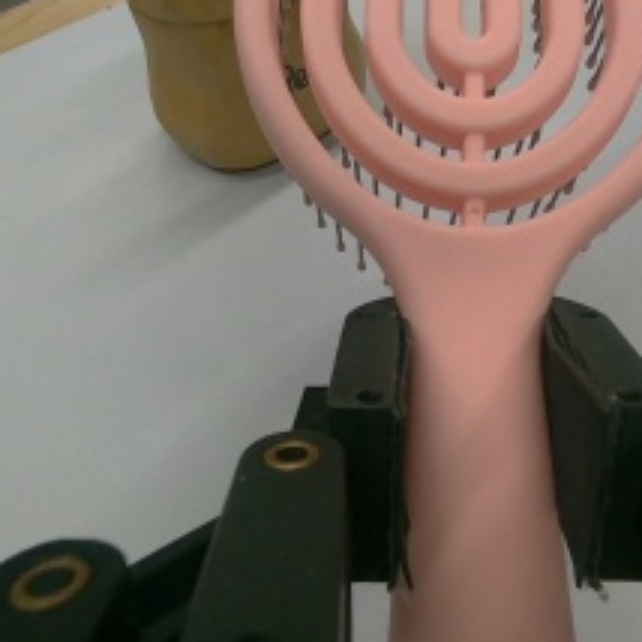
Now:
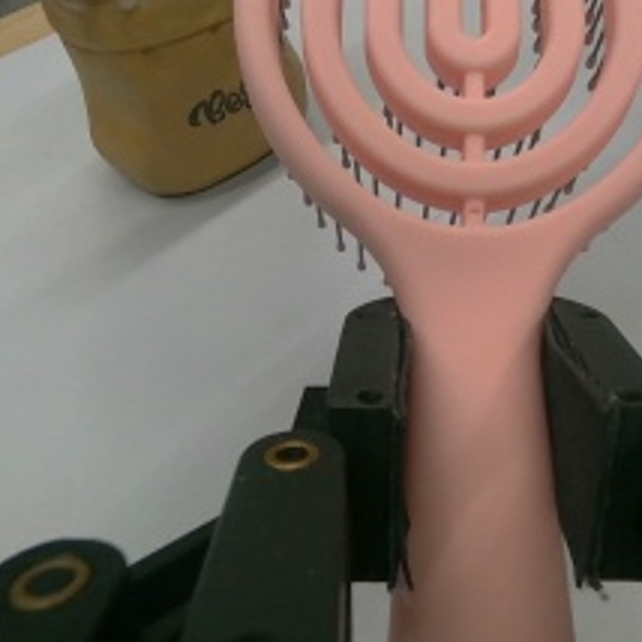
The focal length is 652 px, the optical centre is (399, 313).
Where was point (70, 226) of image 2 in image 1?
[131, 199]
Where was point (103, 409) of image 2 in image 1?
[177, 378]
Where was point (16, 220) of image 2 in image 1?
[77, 192]
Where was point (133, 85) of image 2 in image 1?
[206, 58]
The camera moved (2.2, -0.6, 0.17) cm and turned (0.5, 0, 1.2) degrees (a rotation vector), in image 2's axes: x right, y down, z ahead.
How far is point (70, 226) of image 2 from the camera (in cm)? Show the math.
Same point in image 1: (131, 199)
Lens distortion: small
With the camera's turn undone = (131, 199) rotated by (-0.5, 0, -1.2) degrees = (129, 210)
Disparity in x = 129 - 70 = 59 px
Pixels from centre = 129 - 399 = -270 px
Depth = (focal length * move right - pixels from centre * move ahead) / disparity = (652 * 2.2 - (-270) * 0.17) / 59 = (1434.4 - (-45.9)) / 59 = 1480.3 / 59 = 25.1 cm
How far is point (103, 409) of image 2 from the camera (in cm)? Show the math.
Same point in image 1: (177, 378)
Lens distortion: small
With the camera's turn undone = (177, 378) rotated by (-0.5, 0, -1.2) degrees = (178, 388)
Disparity in x = 178 - 103 = 75 px
Pixels from centre = 178 - 399 = -221 px
Depth = (focal length * move right - pixels from centre * move ahead) / disparity = (652 * 2.2 - (-221) * 0.17) / 75 = (1434.4 - (-37.57)) / 75 = 1471.97 / 75 = 19.6 cm
